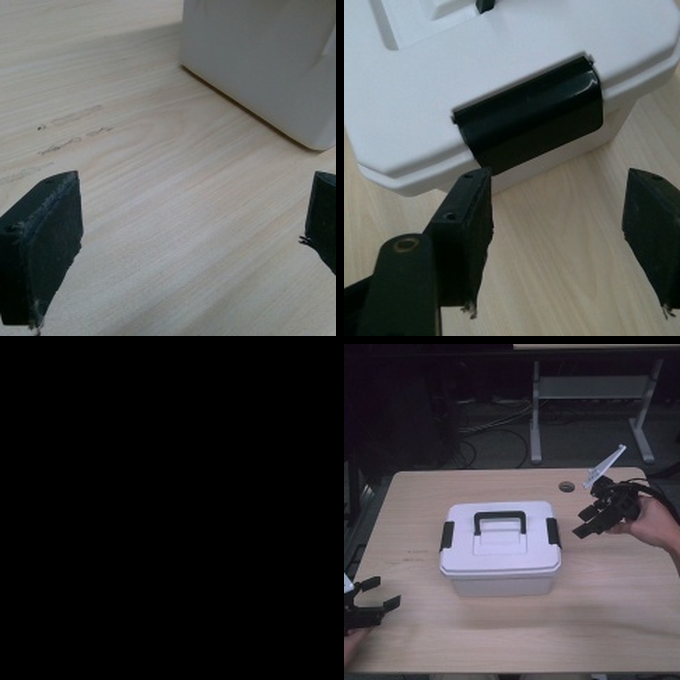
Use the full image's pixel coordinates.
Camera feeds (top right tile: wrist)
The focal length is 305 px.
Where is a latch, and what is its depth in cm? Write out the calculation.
Pixel: (533, 118)
Edges: (467, 146), (601, 86)
Span in the image = √((601 − 467)² + (146 − 86)²) = 147 px
Physical span ≈ 6.8 cm
Distance = focal length × physical span / span in the image = 305 × 6.8 / 147 = 14.1 cm
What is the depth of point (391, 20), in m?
0.17
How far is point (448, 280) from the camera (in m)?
0.07
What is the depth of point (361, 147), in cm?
14.1
